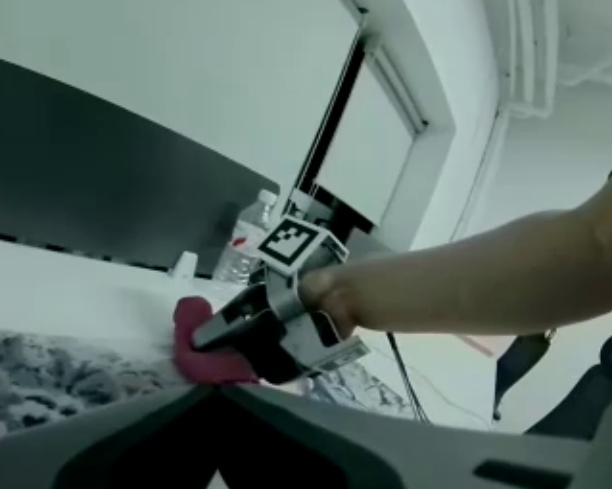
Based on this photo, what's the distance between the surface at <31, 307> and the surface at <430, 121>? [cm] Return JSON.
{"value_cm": 188.8}

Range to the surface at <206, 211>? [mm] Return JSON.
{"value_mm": 513}

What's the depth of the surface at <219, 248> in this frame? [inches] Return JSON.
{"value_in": 22.5}

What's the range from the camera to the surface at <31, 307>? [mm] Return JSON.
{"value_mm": 214}

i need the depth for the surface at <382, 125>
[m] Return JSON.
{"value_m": 1.365}

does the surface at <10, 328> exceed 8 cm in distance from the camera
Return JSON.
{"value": true}

